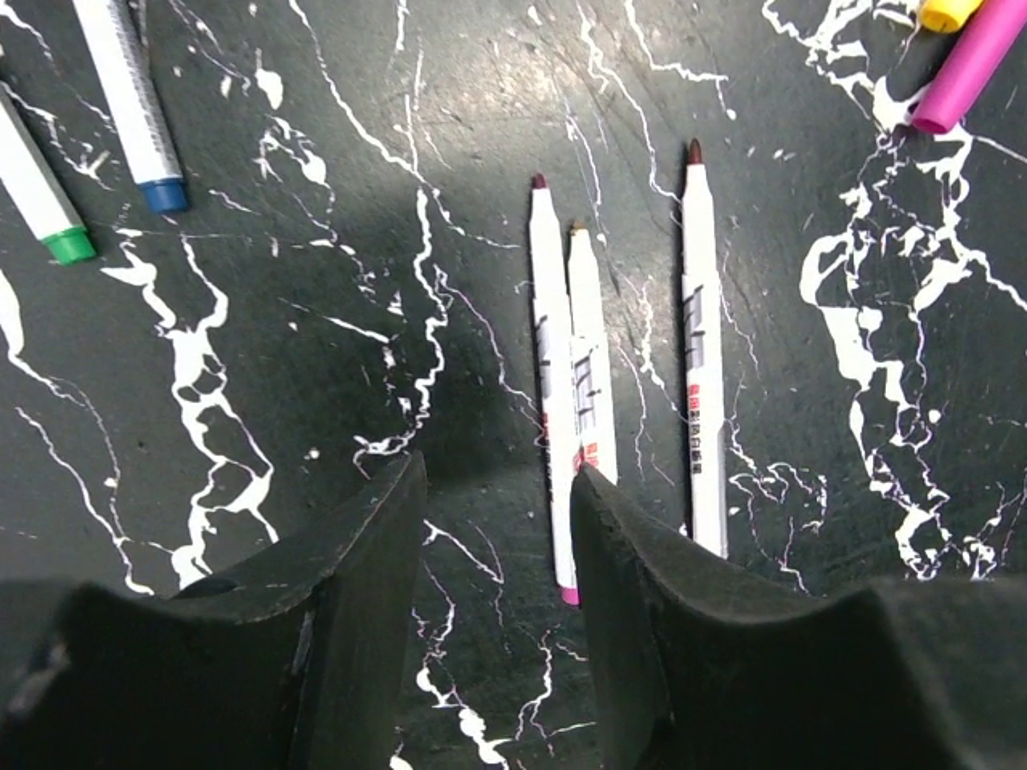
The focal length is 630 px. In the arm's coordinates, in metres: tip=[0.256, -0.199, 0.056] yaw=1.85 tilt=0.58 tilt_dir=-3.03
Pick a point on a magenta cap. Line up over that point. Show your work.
Magenta cap: at (989, 36)
Where the gripper would land: (482, 409)
Gap right in the picture: about 0.131 m
Gap up in the picture: about 0.101 m
Picture right, in the arm's axes = (cos(yaw), sin(yaw)) = (cos(1.85), sin(1.85)) = (-0.276, 0.961)
Picture up, in the arm's axes = (-sin(yaw), cos(yaw)) = (-0.961, -0.276)
Move = gap right * picture right + gap up * picture up = 0.131 * (-0.276, 0.961) + 0.101 * (-0.961, -0.276) = (-0.133, 0.098) m
Goal = tip + move = (0.256, -0.199) + (-0.133, 0.098) = (0.123, -0.101) m
Length of the move = sqrt((-0.133)^2 + 0.098^2) = 0.165 m
Lined up before moving (within 0.02 m)? 0.165 >= 0.02, so no
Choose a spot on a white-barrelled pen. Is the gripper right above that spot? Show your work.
White-barrelled pen: at (551, 303)
Where the gripper would land: (482, 409)
Gap right in the picture: about 0.020 m
Gap up in the picture: about 0.033 m
Picture right, in the arm's axes = (cos(yaw), sin(yaw)) = (cos(1.85), sin(1.85)) = (-0.276, 0.961)
Picture up, in the arm's axes = (-sin(yaw), cos(yaw)) = (-0.961, -0.276)
Move = gap right * picture right + gap up * picture up = 0.020 * (-0.276, 0.961) + 0.033 * (-0.961, -0.276) = (-0.037, 0.010) m
Goal = tip + move = (0.256, -0.199) + (-0.037, 0.010) = (0.219, -0.189) m
Length of the move = sqrt((-0.037)^2 + 0.010^2) = 0.038 m
Lined up (within 0.02 m)? 0.038 >= 0.02, so no
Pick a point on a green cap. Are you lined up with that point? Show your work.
Green cap: at (69, 247)
Where the gripper would land: (482, 409)
Gap right in the picture: about -0.105 m
Gap up in the picture: about 0.050 m
Picture right, in the arm's axes = (cos(yaw), sin(yaw)) = (cos(1.85), sin(1.85)) = (-0.276, 0.961)
Picture up, in the arm's axes = (-sin(yaw), cos(yaw)) = (-0.961, -0.276)
Move = gap right * picture right + gap up * picture up = -0.105 * (-0.276, 0.961) + 0.050 * (-0.961, -0.276) = (-0.019, -0.115) m
Goal = tip + move = (0.256, -0.199) + (-0.019, -0.115) = (0.237, -0.314) m
Length of the move = sqrt((-0.019)^2 + (-0.115)^2) = 0.117 m
Lined up (within 0.02 m)? 0.117 >= 0.02, so no
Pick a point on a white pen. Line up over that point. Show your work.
White pen: at (700, 281)
Where the gripper would land: (482, 409)
Gap right in the picture: about 0.061 m
Gap up in the picture: about 0.039 m
Picture right, in the arm's axes = (cos(yaw), sin(yaw)) = (cos(1.85), sin(1.85)) = (-0.276, 0.961)
Picture up, in the arm's axes = (-sin(yaw), cos(yaw)) = (-0.961, -0.276)
Move = gap right * picture right + gap up * picture up = 0.061 * (-0.276, 0.961) + 0.039 * (-0.961, -0.276) = (-0.054, 0.048) m
Goal = tip + move = (0.256, -0.199) + (-0.054, 0.048) = (0.202, -0.151) m
Length of the move = sqrt((-0.054)^2 + 0.048^2) = 0.072 m
Lined up before moving (within 0.02 m)? 0.072 >= 0.02, so no
